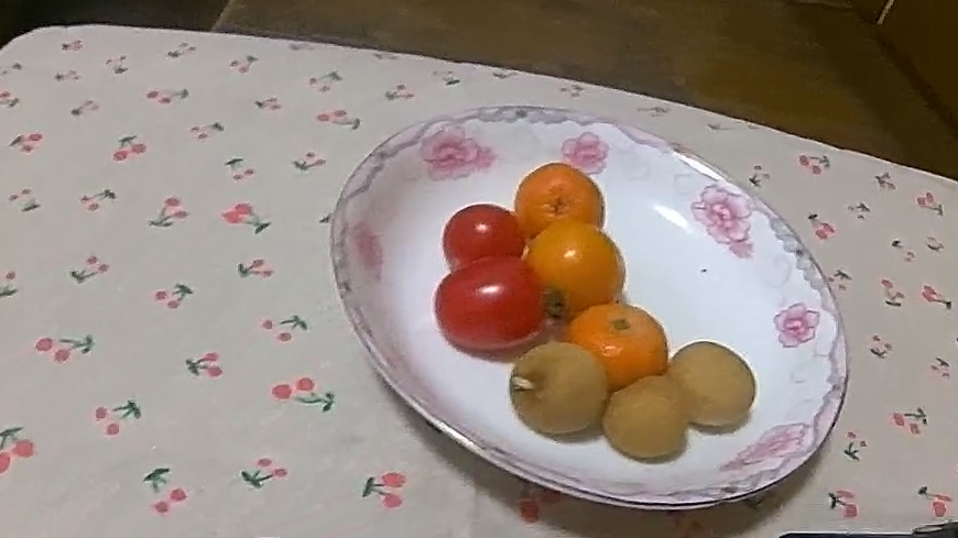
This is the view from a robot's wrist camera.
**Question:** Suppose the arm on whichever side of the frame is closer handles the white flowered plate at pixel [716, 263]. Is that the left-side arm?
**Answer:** no

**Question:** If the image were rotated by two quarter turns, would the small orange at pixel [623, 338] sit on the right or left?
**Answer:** left

